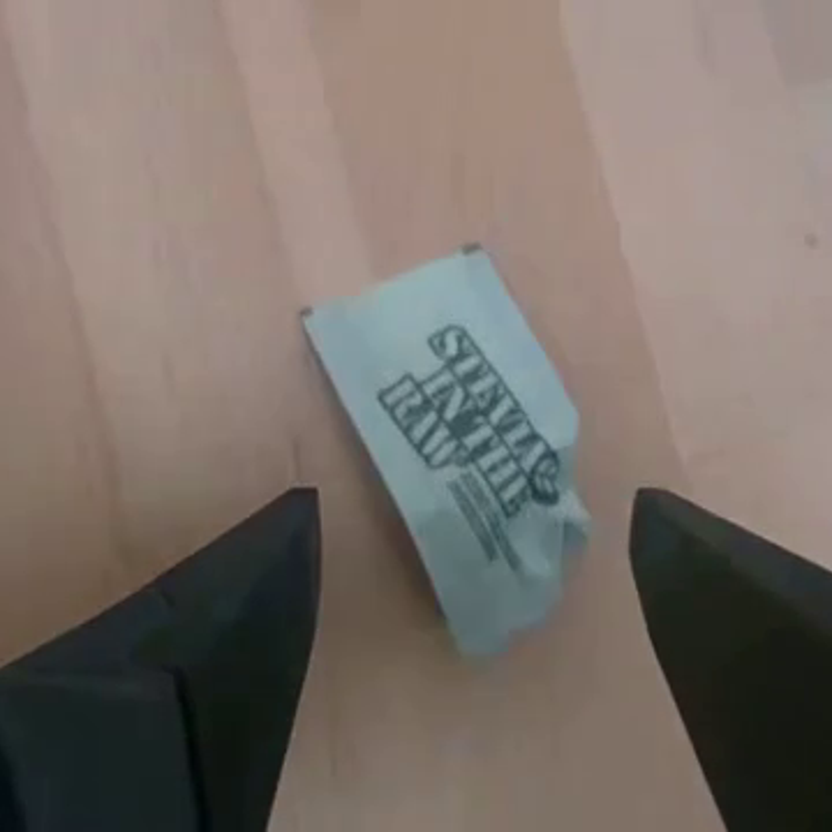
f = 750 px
Width-wise, the green-and-white packet comes in at 0.032 m.
The estimate for the length of the green-and-white packet is 0.057 m.
